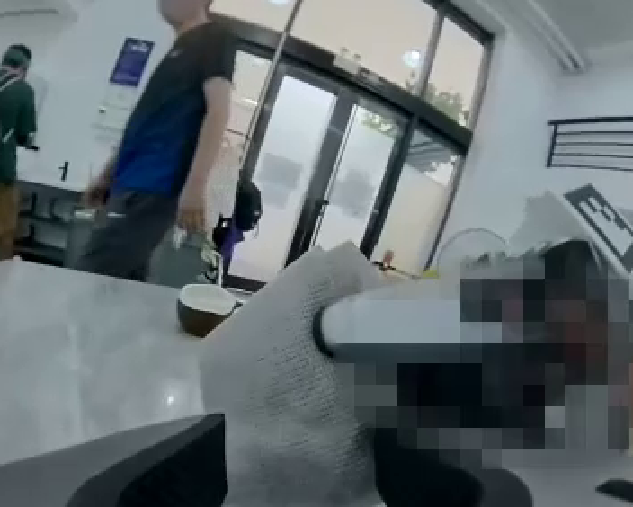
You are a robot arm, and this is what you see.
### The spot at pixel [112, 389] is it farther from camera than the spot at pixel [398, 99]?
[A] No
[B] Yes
A

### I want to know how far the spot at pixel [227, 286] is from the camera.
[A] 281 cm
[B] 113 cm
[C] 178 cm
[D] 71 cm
A

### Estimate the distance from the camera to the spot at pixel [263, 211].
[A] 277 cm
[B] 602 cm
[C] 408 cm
A

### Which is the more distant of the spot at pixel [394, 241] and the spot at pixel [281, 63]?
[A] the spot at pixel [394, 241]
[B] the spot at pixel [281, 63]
A

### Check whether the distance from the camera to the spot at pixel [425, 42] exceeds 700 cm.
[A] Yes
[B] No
B

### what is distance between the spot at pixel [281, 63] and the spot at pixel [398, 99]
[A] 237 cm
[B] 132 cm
B

